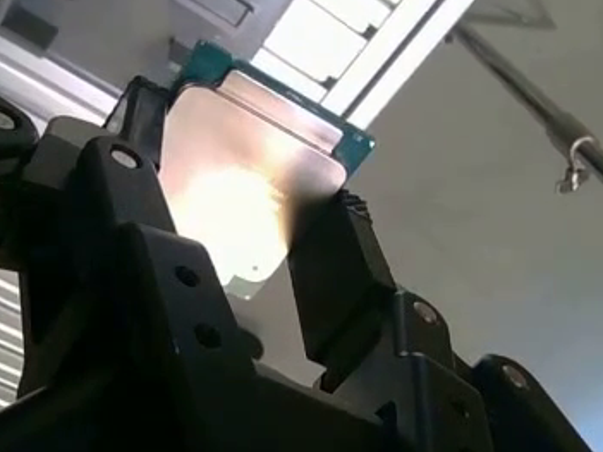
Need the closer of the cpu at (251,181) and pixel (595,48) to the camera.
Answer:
the cpu at (251,181)
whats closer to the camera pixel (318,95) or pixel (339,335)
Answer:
pixel (339,335)
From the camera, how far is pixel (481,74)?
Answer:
approximately 52.8 in
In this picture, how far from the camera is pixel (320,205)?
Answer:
approximately 5.9 in
